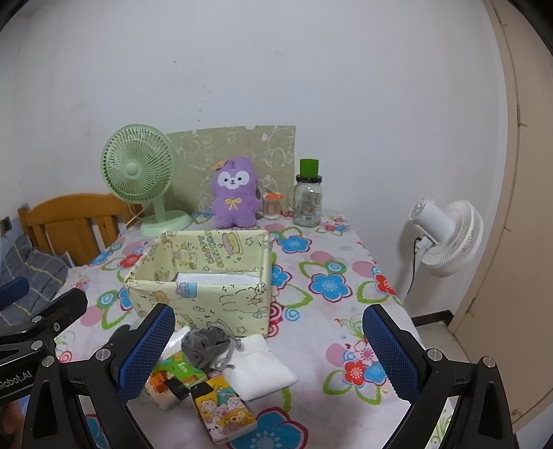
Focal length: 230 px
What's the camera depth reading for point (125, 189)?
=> 48.9 cm.
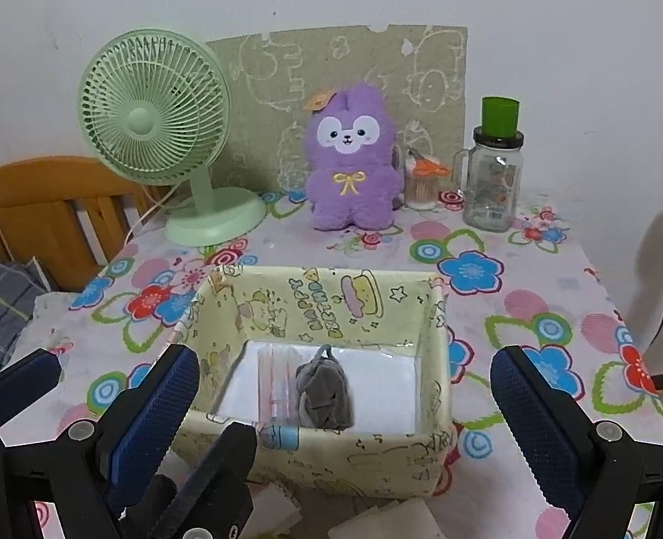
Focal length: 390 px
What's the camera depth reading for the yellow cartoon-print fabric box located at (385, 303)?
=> 31.8 cm.
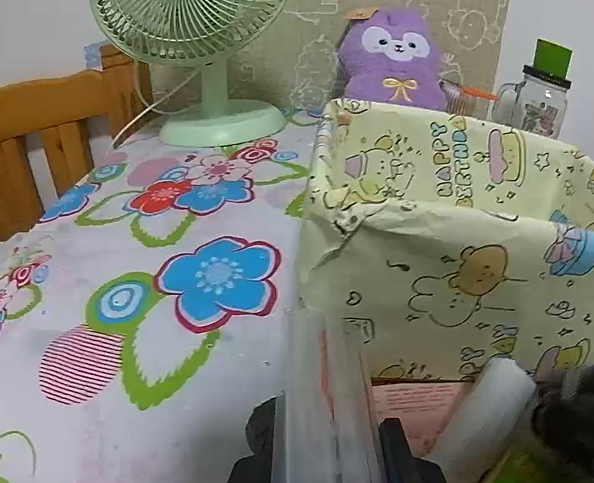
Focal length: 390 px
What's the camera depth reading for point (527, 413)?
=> 13.0 cm.
